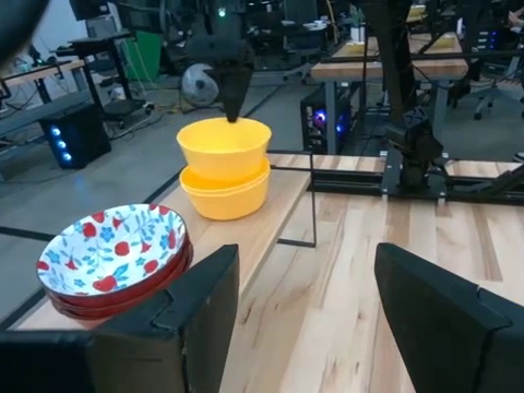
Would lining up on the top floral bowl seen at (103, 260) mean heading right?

no

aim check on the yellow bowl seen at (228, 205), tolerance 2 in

no

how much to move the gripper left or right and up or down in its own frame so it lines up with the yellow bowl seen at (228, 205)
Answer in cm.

7.2 to the left, 10.0 down

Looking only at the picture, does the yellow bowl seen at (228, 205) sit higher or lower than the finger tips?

higher

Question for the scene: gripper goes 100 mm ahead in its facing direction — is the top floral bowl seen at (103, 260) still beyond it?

yes

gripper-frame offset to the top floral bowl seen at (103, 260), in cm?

17.9 to the left, 11.4 down, 20.0 forward

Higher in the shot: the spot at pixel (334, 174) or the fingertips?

the spot at pixel (334, 174)

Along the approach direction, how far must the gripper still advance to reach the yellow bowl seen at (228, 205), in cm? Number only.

31.0

